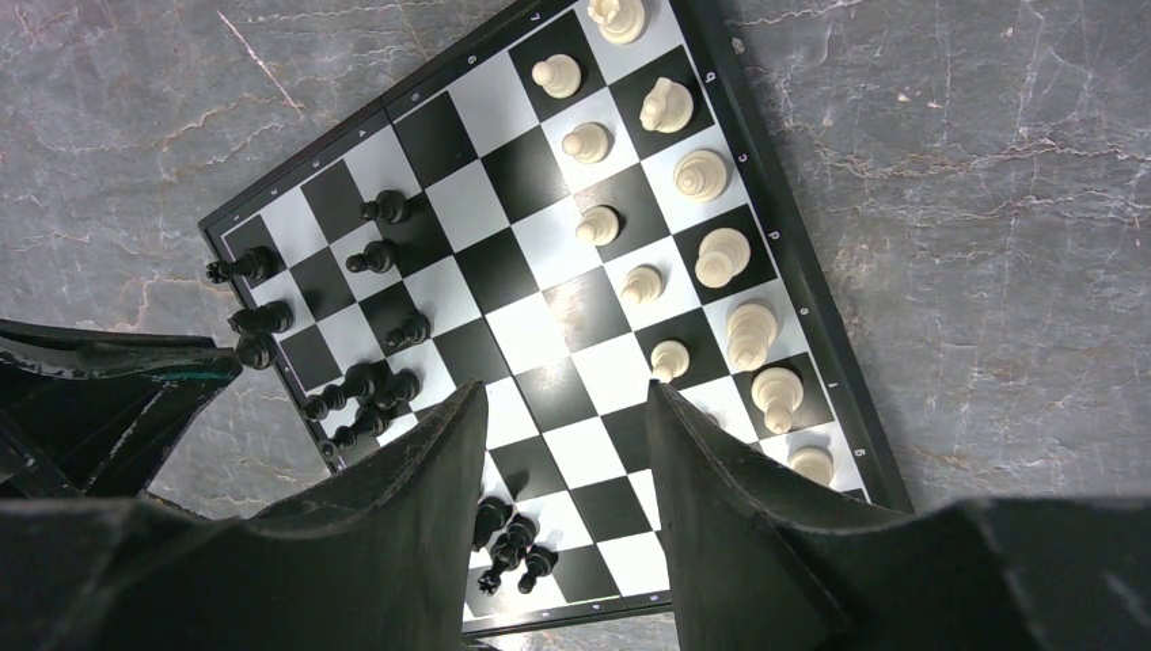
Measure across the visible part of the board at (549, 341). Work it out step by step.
Real span: about 27.8 cm
Endpoints: (435, 59), (657, 609)
Span in the image = sqrt((657 - 435)^2 + (609 - 59)^2) = 593 px
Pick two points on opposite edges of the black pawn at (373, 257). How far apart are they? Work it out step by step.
Real span: about 2.1 cm
Endpoints: (349, 257), (395, 257)
Span in the image = 395 - 349 = 46 px
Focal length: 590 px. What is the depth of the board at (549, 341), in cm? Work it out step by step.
Distance from the camera = focal length * real span / span in the image = 590 * 27.8 / 593 = 27.7 cm
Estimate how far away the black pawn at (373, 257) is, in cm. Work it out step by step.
Distance from the camera = focal length * real span / span in the image = 590 * 2.1 / 46 = 26.9 cm
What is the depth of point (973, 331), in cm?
22.4
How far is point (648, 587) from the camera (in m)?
0.290
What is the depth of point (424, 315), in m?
0.284
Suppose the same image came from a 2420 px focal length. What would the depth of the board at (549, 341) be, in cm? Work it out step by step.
Distance from the camera = focal length * real span / span in the image = 2420 * 27.8 / 593 = 113.5 cm
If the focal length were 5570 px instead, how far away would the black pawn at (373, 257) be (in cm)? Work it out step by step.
Distance from the camera = focal length * real span / span in the image = 5570 * 2.1 / 46 = 254.3 cm
